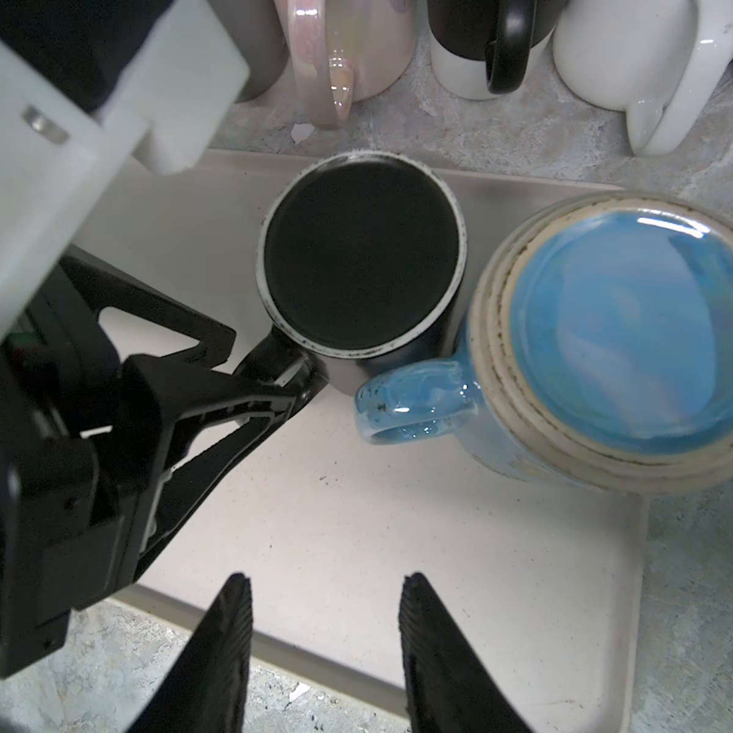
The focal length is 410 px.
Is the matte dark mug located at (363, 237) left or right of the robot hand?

right

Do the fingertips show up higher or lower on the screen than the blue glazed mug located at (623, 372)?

lower

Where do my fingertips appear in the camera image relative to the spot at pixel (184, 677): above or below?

above

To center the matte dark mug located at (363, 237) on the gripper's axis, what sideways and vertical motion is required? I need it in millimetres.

16 to the right; 57 up

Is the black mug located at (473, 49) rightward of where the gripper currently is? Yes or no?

yes

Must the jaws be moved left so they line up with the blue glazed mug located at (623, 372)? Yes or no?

no

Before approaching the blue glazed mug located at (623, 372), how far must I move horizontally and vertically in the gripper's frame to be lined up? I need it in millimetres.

82 to the right; 35 up

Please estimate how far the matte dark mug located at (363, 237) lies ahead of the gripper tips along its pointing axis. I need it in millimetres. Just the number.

101

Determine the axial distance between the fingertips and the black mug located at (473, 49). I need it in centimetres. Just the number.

22.5

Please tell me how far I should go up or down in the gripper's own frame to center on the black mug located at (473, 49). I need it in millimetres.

132 up

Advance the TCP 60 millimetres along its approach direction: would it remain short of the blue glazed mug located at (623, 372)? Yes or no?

no

